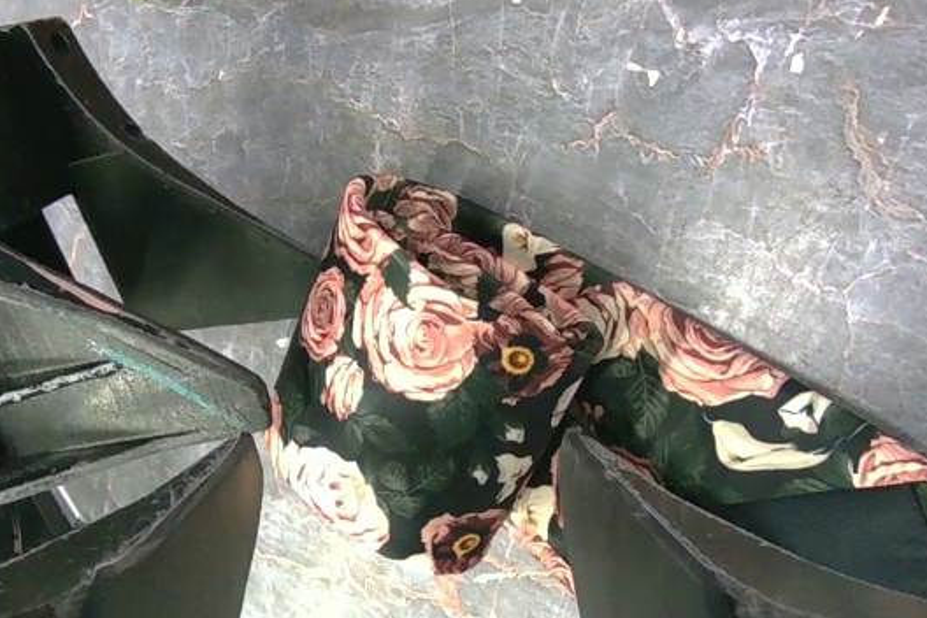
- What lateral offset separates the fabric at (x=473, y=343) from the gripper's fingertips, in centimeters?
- Right: 1.3 cm
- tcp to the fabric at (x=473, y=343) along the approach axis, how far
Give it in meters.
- 0.018 m
